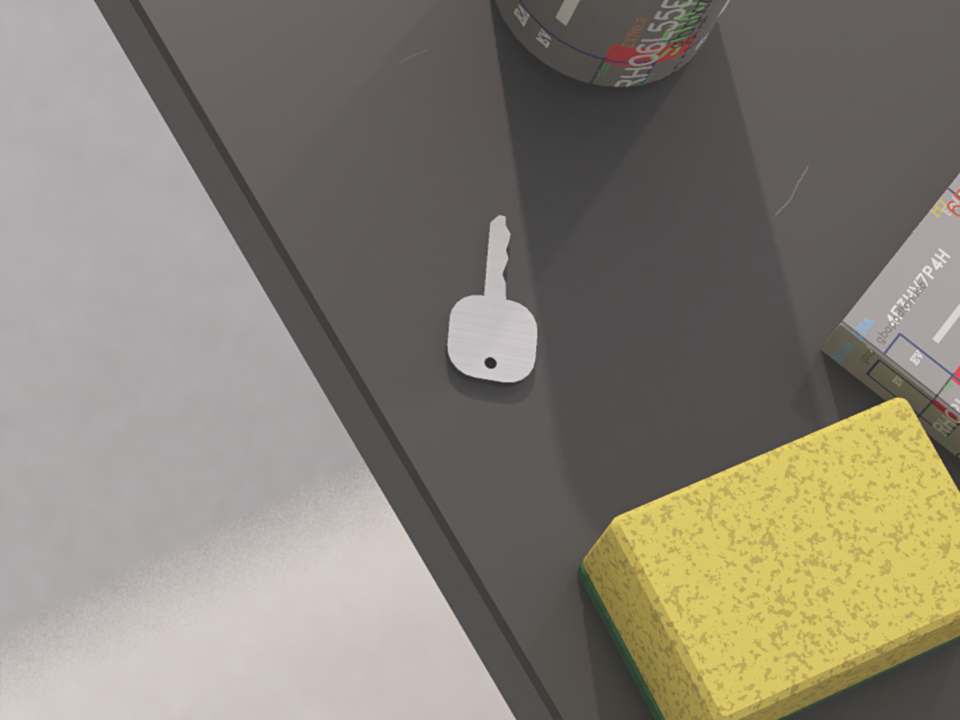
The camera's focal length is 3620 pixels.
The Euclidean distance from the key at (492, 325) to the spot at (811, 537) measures 5 in.
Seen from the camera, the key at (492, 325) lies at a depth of 43 in.
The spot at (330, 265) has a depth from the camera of 43 in.
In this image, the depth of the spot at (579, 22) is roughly 44 in.
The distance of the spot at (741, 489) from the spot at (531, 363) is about 3 in.
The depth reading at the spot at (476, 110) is 44 in.
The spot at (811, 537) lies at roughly 41 in from the camera.
